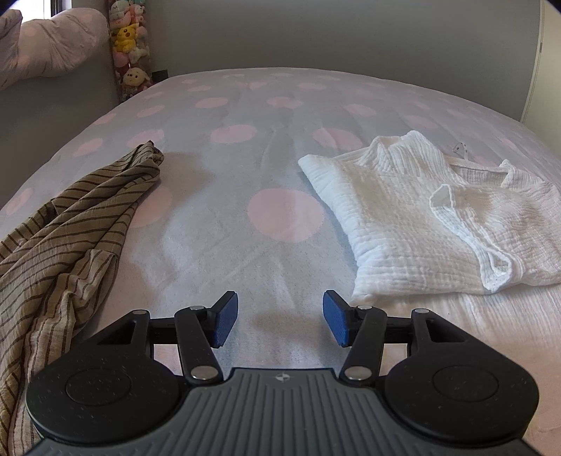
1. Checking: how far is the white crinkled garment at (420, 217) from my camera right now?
About 219 mm from the camera.
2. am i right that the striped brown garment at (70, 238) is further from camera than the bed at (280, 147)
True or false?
false
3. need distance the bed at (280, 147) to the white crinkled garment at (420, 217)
It comes to 193 mm.
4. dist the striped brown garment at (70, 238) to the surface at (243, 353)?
The distance is about 175 mm.
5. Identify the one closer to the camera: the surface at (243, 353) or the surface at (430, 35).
The surface at (243, 353) is closer to the camera.
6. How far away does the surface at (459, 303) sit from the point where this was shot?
163 mm from the camera.
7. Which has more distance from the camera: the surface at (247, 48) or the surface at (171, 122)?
The surface at (247, 48) is further.
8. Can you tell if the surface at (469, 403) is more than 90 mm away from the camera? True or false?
false
